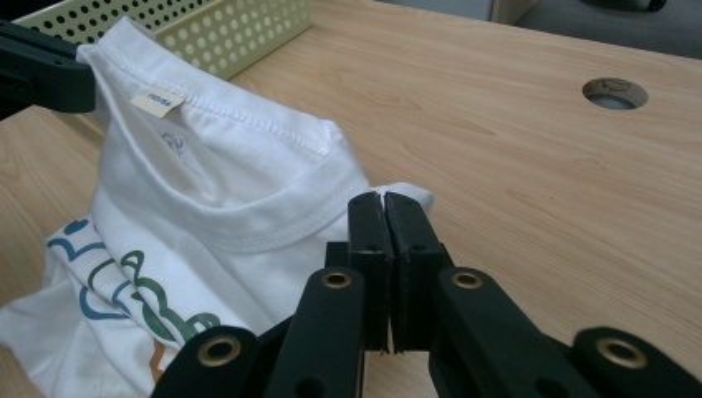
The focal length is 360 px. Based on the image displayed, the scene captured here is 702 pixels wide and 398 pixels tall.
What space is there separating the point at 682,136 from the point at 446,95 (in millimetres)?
185

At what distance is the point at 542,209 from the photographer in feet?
0.808

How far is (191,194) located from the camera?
150 millimetres

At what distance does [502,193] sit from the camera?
0.260 metres

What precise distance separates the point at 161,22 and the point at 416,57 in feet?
1.231

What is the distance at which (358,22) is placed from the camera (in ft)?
1.563

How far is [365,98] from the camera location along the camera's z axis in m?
0.359

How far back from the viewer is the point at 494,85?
34.7 cm

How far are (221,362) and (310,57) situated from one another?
0.425 metres

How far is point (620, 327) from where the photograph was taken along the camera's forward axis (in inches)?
7.50

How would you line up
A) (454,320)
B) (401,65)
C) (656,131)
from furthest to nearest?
(401,65) → (656,131) → (454,320)

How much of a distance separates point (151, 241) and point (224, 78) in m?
0.281

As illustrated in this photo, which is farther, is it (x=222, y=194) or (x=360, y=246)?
(x=222, y=194)

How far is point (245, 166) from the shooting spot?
0.152m

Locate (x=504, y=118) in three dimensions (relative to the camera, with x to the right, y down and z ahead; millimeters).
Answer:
(134, -70, 312)

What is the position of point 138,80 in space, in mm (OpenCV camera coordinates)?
(-95, -53, 161)

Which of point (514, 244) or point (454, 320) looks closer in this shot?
point (454, 320)
